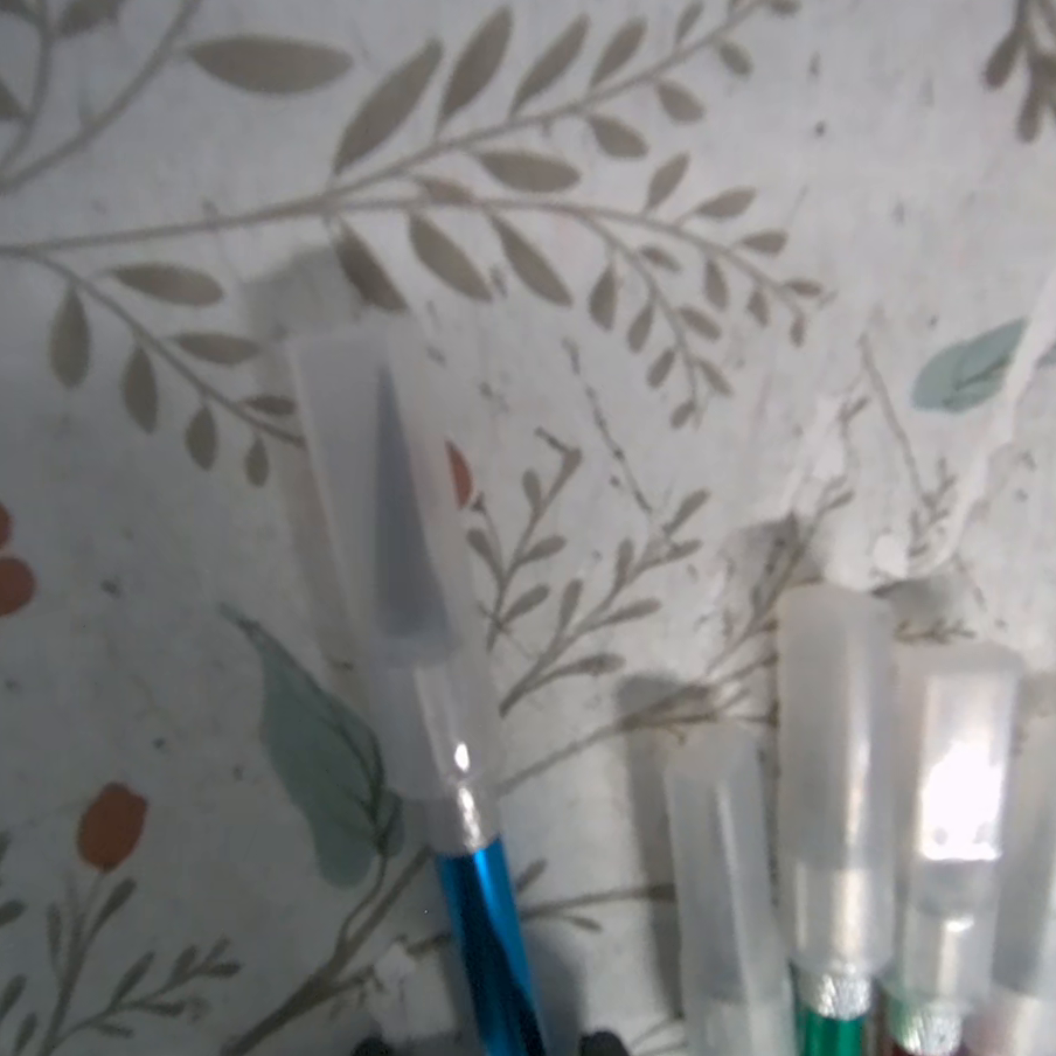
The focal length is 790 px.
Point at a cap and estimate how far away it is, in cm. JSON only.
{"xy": [835, 620], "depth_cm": 8.3}
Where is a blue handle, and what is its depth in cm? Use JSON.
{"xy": [477, 883], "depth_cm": 8.4}
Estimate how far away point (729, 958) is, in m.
0.090
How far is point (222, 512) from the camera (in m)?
0.076
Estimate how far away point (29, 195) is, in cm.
6.7
